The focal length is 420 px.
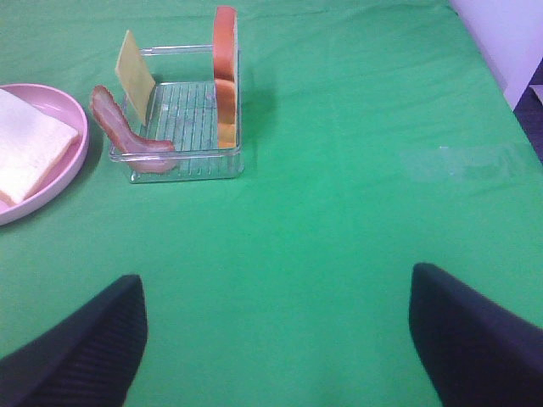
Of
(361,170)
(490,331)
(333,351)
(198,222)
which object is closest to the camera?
(490,331)

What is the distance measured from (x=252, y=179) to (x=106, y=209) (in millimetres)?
153

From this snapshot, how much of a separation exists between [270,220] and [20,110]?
1.063ft

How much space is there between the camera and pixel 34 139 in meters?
0.468

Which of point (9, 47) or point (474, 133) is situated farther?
point (9, 47)

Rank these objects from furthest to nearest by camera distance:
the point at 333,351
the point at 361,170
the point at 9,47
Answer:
the point at 9,47 > the point at 361,170 > the point at 333,351

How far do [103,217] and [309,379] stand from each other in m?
0.252

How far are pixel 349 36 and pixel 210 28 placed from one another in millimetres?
208

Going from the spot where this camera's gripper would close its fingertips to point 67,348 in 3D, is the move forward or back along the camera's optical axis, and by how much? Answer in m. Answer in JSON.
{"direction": "back", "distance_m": 0.040}

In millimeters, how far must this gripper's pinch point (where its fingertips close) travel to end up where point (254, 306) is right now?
256

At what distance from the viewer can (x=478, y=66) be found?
1.886 feet

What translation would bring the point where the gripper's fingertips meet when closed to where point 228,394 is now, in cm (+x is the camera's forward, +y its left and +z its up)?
(20.3, 3.3, -12.5)

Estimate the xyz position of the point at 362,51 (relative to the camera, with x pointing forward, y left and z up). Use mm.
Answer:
(603, -129, 194)

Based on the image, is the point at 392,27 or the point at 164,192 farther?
the point at 392,27

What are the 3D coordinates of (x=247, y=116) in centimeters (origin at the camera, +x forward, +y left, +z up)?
(52.2, 3.0, 8.9)

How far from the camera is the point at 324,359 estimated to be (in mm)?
337

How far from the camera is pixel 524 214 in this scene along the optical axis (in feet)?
1.374

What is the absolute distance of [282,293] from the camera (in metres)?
0.373

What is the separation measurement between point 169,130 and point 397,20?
0.392m

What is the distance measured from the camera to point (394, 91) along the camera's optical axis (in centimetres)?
54.6

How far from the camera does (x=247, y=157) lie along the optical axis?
1.570ft

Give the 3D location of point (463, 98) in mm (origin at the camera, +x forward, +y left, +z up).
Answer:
(534, -240, 112)

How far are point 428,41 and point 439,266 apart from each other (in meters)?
0.370

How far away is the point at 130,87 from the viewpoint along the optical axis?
1.592 ft

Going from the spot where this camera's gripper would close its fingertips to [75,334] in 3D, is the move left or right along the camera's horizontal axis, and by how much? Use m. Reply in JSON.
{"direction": "left", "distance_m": 0.039}

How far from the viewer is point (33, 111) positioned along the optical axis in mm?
501

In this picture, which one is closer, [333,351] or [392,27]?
[333,351]
